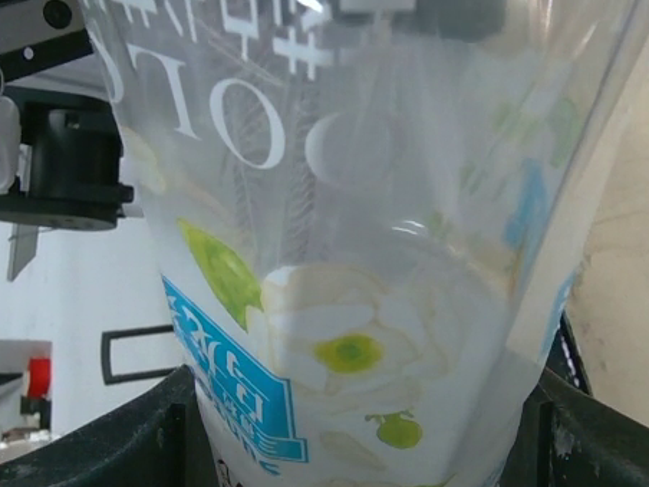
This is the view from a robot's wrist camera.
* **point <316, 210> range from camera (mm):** 70
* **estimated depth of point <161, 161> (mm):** 78
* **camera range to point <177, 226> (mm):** 82
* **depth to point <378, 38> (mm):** 61
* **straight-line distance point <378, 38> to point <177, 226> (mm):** 36
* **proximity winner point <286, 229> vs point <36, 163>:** point <286, 229>
